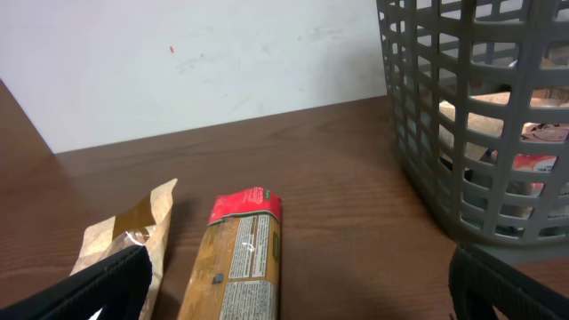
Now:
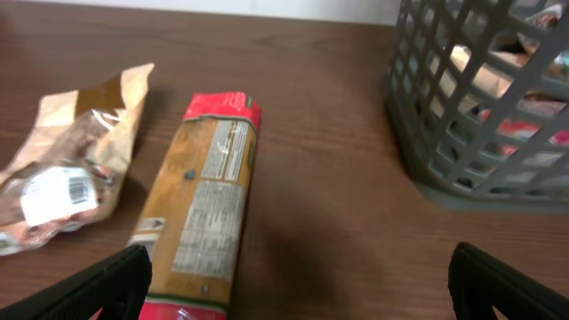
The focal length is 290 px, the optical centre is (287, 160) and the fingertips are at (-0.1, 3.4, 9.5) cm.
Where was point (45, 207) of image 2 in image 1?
out of view
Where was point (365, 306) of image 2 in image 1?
out of view
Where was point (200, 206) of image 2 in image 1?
[230, 311]
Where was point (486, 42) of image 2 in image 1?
[463, 91]
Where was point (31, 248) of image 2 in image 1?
out of view
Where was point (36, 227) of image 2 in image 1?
out of view
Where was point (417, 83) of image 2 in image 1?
[421, 141]
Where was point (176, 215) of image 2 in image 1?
out of view
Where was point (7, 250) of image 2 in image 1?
out of view
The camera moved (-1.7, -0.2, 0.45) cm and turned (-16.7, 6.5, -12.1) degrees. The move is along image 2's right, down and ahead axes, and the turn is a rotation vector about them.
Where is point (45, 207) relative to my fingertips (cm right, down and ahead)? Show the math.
Same point in image 1: out of view, so can't triangulate
Depth ≈ 20.9 cm
Right of the camera ≈ -17.7 cm
Down from the camera ≈ 3.5 cm
Offset = (right, down, depth) - fingertips = (-17.7, 3.5, 20.9) - (-0.1, 3.4, 9.5) = (-17.6, 0.1, 11.4) cm
Would the fingertips close on that exact spot? no
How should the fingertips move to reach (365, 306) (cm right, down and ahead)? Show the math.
Same point in image 1: out of view, so can't triangulate
Depth ≈ 22.4 cm
Right of the camera = (x - centre x) · depth / focal length = (365 - 287) · 22.4 / 290 = 6.0 cm
Down from the camera = (y - centre y) · depth / focal length = (306 - 160) · 22.4 / 290 = 11.3 cm
Offset = (right, down, depth) - fingertips = (6.0, 11.3, 22.4) - (-0.1, 3.4, 9.5) = (6.1, 7.9, 12.9) cm
Would the fingertips close on that exact spot? no
